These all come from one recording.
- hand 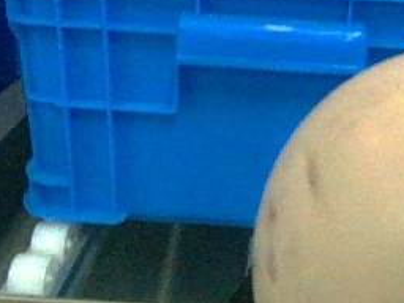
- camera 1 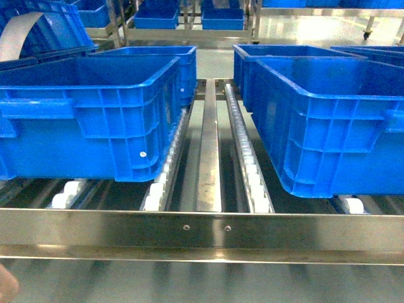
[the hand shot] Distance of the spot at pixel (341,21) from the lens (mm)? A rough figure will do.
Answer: 336 millimetres
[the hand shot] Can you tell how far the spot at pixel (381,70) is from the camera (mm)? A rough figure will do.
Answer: 90 millimetres
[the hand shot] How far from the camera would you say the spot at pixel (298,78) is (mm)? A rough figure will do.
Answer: 350 millimetres
